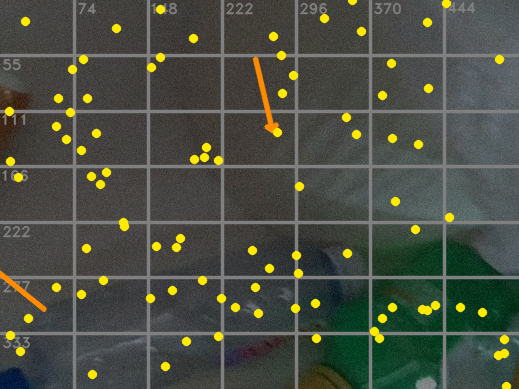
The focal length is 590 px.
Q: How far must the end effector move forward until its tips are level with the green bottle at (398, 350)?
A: Approx. 138 millimeters.
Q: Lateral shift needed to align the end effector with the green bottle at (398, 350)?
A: It's 87 millimeters right.
